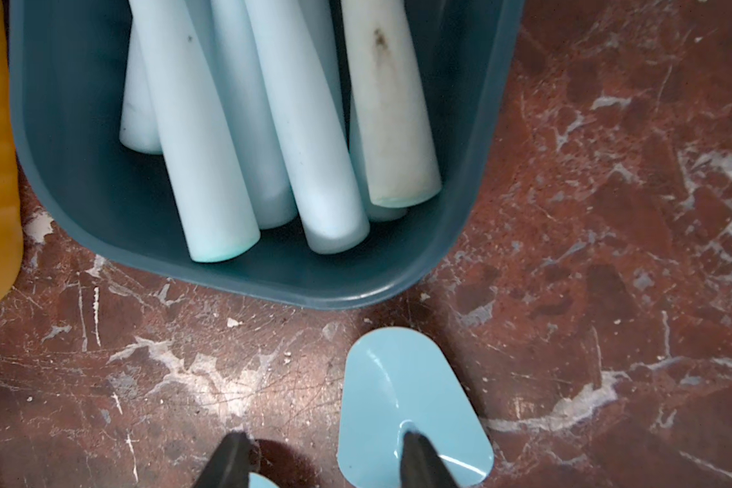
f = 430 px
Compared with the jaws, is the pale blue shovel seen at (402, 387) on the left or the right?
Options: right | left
right

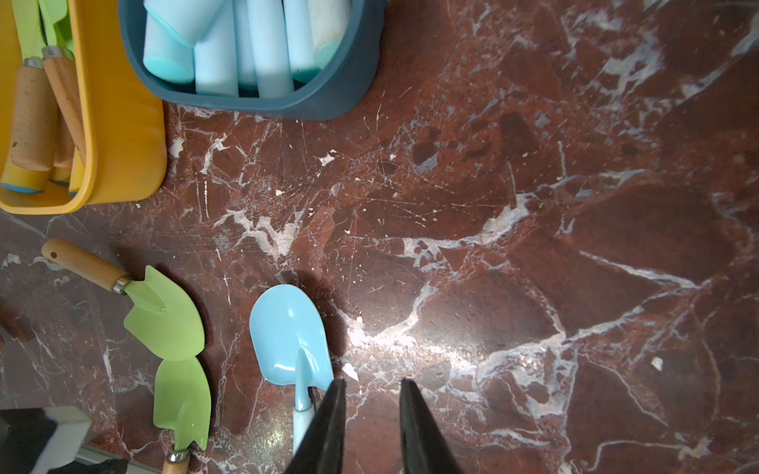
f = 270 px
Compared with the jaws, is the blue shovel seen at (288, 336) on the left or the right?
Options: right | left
left

